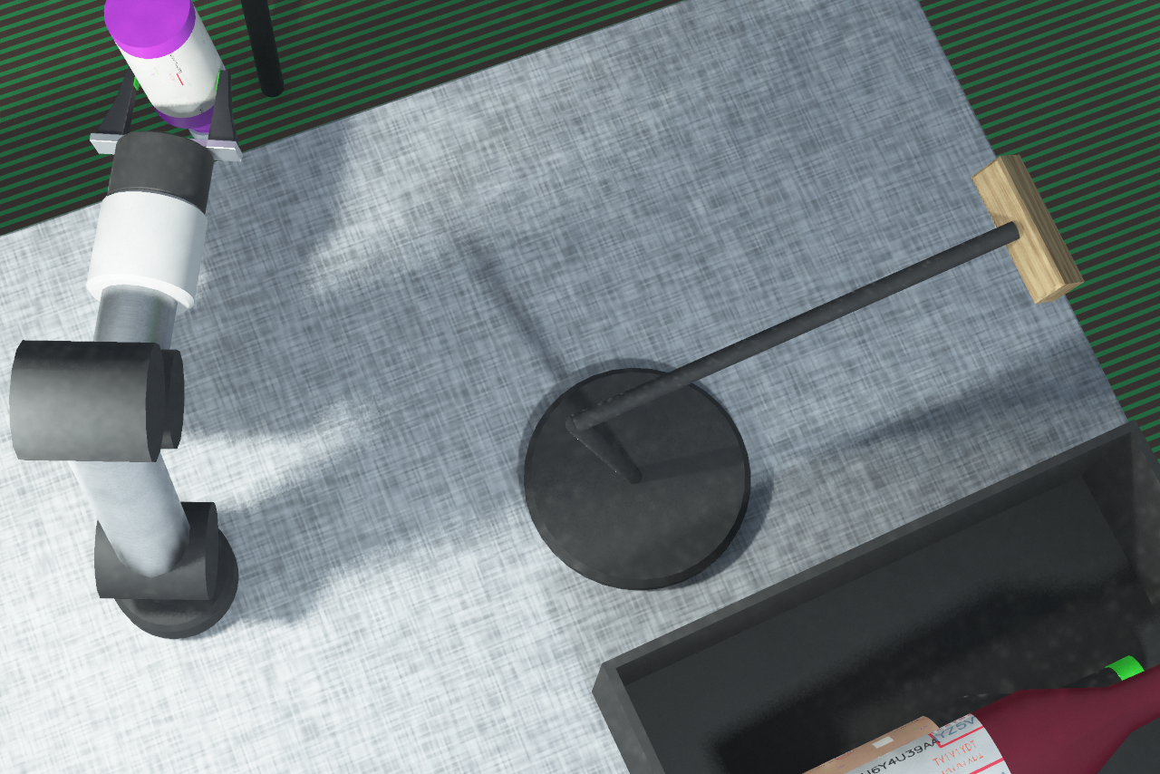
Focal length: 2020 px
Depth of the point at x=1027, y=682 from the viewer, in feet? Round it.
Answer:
5
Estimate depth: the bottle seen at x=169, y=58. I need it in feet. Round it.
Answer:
4
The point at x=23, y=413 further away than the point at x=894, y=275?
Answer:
no
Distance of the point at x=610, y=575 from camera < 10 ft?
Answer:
yes
